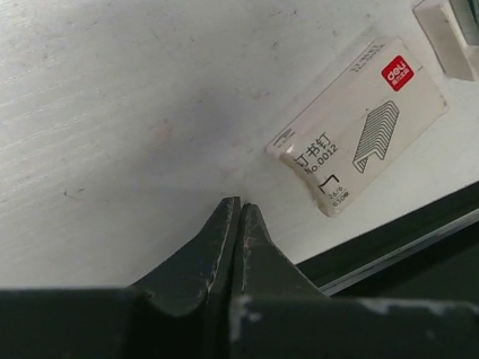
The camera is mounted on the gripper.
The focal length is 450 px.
The true width of the small white staple box is 3 cm.
The maximum extent of the small white staple box is roughly 5 cm.
The distance separating the red logo at pixel column 397, row 71 and the small white staple box at pixel column 384, row 99 is roughly 1 cm.
